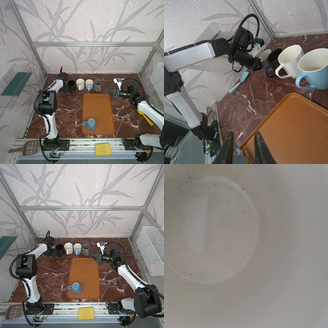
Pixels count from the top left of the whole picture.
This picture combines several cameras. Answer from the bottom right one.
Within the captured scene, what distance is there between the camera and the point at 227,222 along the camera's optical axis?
119 millimetres

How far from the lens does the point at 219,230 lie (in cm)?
11.9

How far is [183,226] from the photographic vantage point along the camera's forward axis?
116 millimetres

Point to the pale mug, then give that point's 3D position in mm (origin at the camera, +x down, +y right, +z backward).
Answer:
[199,225], at (-12, -29, -118)

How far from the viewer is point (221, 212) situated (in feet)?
0.387

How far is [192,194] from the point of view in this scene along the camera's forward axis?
115mm
